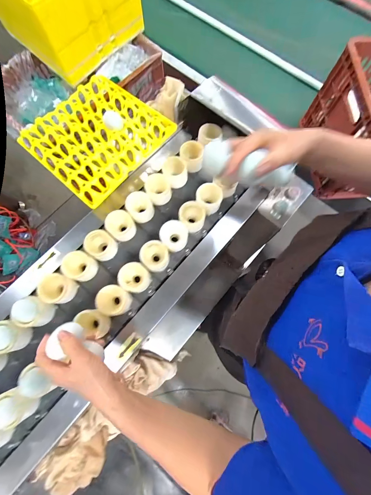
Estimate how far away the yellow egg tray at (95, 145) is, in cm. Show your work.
Edge pixels: (54, 175), (137, 98)
Real size ≈ 28.4 cm
Size in pixels = √((137 - 54)² + (175 - 98)²) = 113 px
Focal length ≈ 220 px
Depth = focal length × real size / size in pixels = 220 × 28.4 / 113 = 55.3 cm
